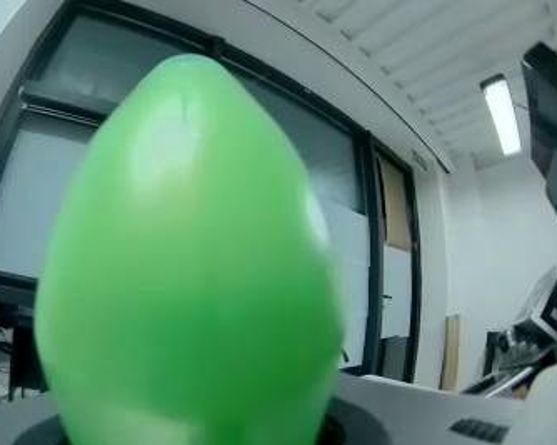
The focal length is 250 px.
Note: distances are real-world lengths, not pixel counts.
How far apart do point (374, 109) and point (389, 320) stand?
1804 millimetres

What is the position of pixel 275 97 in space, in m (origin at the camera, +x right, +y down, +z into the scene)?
(0.017, -0.911, 1.792)

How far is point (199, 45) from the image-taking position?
1405 mm

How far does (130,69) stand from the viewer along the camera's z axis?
108.9 centimetres

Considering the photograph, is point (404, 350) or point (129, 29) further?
point (404, 350)

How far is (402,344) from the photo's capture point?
2.427m

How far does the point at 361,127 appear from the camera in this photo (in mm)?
2355

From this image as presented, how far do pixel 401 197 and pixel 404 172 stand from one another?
0.395 m

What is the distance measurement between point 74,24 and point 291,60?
140.7 cm

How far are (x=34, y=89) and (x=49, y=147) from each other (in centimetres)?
26.9

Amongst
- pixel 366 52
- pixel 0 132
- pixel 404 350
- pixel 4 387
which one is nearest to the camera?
pixel 0 132

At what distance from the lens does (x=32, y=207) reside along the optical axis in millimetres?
668

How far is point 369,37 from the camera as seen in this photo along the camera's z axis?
1724 millimetres

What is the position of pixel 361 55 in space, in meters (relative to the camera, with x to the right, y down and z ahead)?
(0.702, -1.266, 1.838)

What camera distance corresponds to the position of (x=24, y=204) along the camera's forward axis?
2.120ft

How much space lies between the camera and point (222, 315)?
4.9 cm

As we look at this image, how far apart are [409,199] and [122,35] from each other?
3.030 m

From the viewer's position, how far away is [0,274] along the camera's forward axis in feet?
1.733

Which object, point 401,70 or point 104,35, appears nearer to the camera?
point 104,35

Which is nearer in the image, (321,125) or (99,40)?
(99,40)

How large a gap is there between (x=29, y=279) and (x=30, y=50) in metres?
1.048

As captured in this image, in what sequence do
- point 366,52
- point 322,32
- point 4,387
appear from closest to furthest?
point 4,387 → point 322,32 → point 366,52

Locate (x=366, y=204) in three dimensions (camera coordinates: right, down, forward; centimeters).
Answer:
(76.4, -15.9, 227.7)
